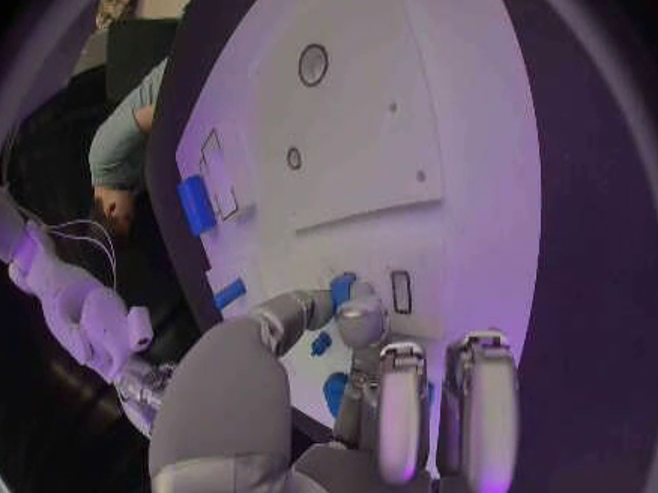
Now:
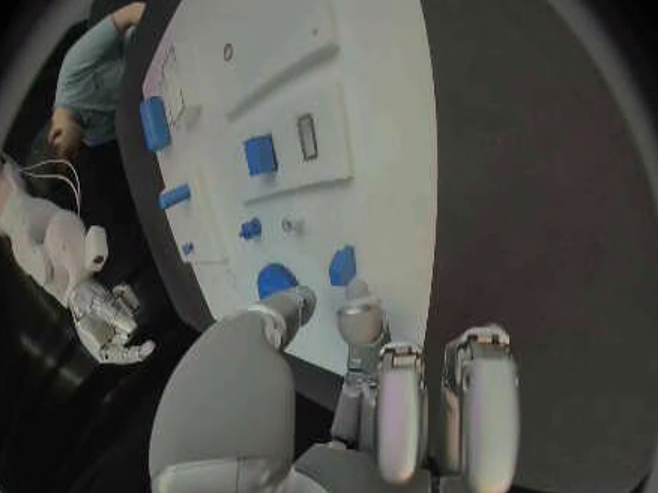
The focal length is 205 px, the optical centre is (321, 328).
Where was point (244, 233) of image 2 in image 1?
[316, 351]
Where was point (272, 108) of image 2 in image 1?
[355, 241]
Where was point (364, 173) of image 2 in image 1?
[454, 330]
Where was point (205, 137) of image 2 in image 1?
[262, 240]
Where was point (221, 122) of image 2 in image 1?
[284, 231]
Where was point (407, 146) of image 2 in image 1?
[500, 315]
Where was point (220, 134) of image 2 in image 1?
[283, 244]
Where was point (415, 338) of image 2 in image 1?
hidden
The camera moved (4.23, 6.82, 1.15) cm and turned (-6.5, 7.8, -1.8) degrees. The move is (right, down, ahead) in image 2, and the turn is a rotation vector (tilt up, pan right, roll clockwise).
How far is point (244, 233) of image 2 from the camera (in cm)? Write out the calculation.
Match in image 1: (316, 351)
Lens distortion: too large to triangulate
Depth by eye ≈ 17.9 cm
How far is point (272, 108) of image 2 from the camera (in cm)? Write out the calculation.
Match in image 1: (355, 241)
Lens distortion: too large to triangulate
Depth by eye ≈ 11.3 cm
